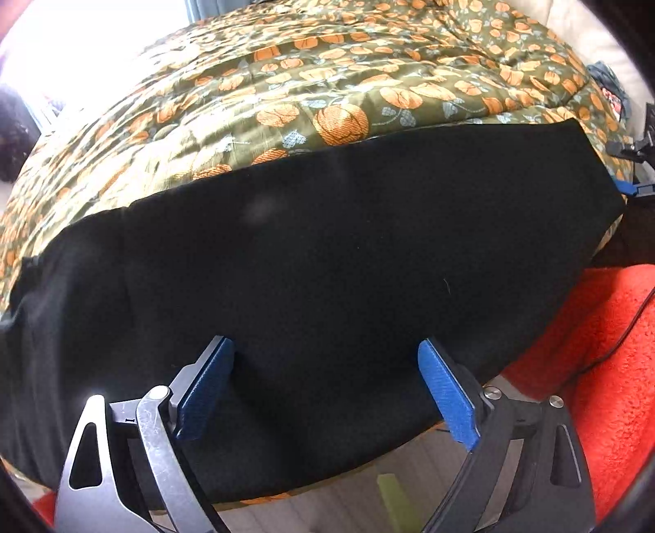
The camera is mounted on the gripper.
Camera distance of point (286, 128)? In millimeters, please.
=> Estimated at 183 mm.
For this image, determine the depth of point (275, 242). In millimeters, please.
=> I'd say 131 mm.
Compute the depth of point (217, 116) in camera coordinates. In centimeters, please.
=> 21.4 cm, roughly.
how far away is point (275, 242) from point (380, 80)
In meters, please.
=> About 0.254 m.
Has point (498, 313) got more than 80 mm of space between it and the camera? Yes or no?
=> Yes.
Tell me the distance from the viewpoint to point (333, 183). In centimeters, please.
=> That's 14.2 cm.
